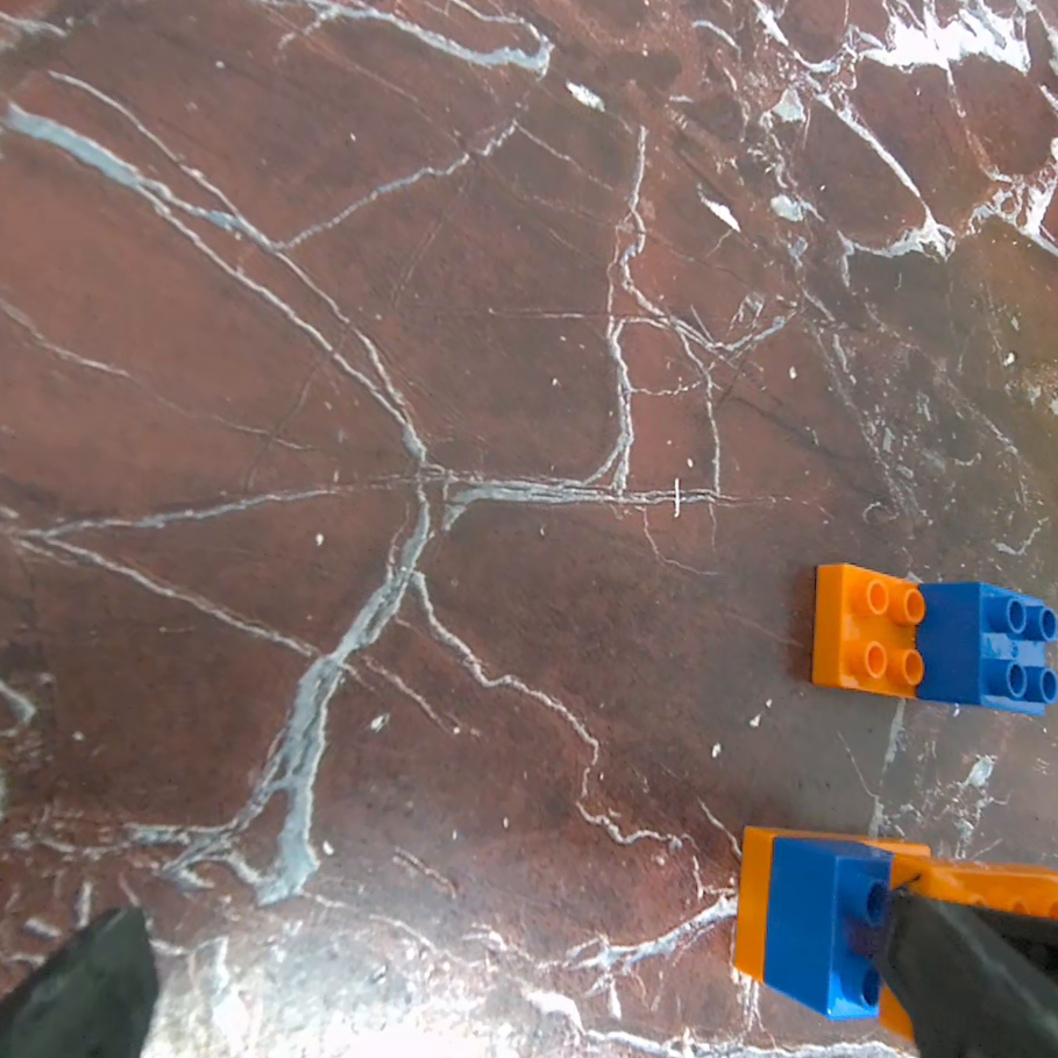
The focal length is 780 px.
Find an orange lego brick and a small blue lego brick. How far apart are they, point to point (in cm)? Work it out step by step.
Orange lego brick: pixel (866, 603), depth ~ 21.2 cm
Small blue lego brick: pixel (989, 632), depth ~ 21.5 cm
Offset across the image ~ 3.6 cm
Depth offset = 21.5 - 21.2 = 0.3 cm
Distance = sqrt(offset across the image**2 + depth offset**2) = sqrt(3.6**2 + 0.3**2) = 3.6 cm
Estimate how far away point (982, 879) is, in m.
0.179
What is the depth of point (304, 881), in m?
0.146
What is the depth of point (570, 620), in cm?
18.1
